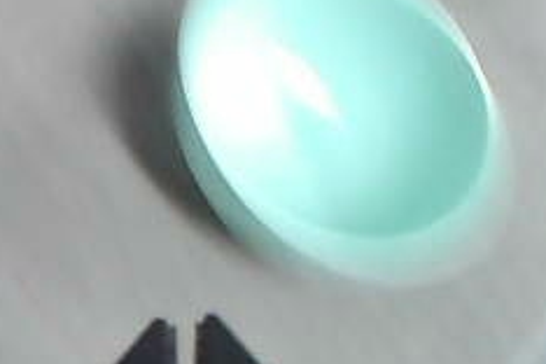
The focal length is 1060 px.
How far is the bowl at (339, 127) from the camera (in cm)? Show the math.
Physical size ~ 12.4 cm
Opposite edges: (176, 107), (495, 107)
Size in the image = 495 - 176 = 319 px
Depth = focal length * physical size / size in the image = 1060 * 12.4 / 319 = 41.2 cm
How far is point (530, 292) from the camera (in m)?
0.42
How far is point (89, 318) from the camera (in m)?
0.36
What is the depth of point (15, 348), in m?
0.35
